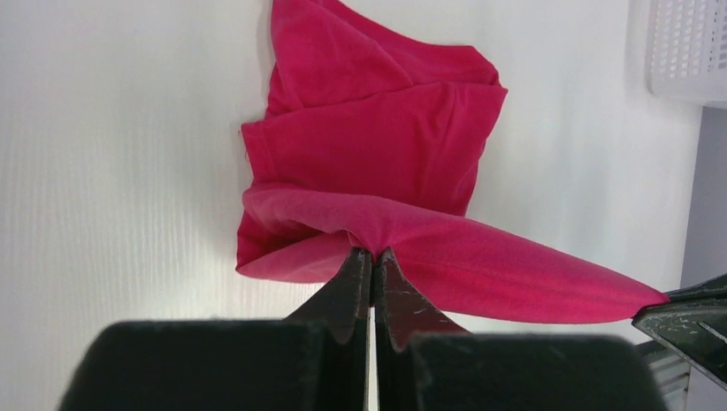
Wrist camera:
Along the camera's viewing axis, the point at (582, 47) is 44.6 cm out.
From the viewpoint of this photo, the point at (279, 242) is 28.1 cm away.
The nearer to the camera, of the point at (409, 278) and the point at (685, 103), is the point at (409, 278).
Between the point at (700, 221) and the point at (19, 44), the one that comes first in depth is the point at (19, 44).
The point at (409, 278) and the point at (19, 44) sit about 26.0 cm from each other.
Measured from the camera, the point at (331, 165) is 30.5 cm away.
